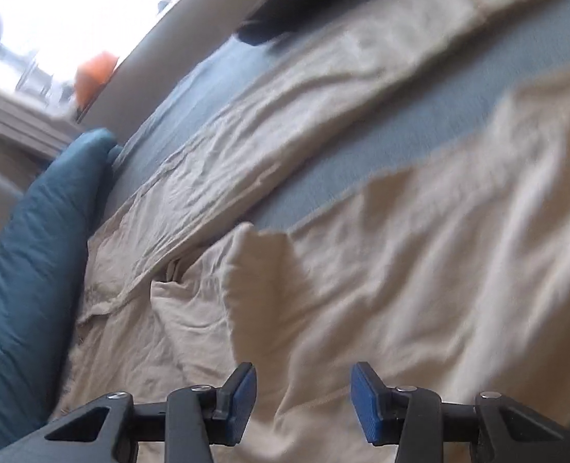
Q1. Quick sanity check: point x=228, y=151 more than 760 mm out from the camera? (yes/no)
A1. no

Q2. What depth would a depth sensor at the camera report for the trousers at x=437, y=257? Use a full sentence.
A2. The range from the camera to the trousers at x=437, y=257 is 199 mm.

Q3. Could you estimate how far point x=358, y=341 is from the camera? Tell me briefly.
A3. Looking through the camera, point x=358, y=341 is about 208 mm away.

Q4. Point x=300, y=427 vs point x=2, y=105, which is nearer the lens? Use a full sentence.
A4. Comparing how far point x=300, y=427 and point x=2, y=105 are from the camera, the nearer is point x=300, y=427.

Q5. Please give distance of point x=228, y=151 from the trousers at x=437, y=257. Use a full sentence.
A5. The Euclidean distance from point x=228, y=151 to the trousers at x=437, y=257 measures 306 mm.

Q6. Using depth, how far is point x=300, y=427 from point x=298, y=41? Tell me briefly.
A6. The distance from point x=300, y=427 to point x=298, y=41 is 484 mm.

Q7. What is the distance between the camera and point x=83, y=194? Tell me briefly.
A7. The photo places point x=83, y=194 at a depth of 735 mm.

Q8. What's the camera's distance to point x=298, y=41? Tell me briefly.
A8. Measured from the camera, point x=298, y=41 is 498 mm away.

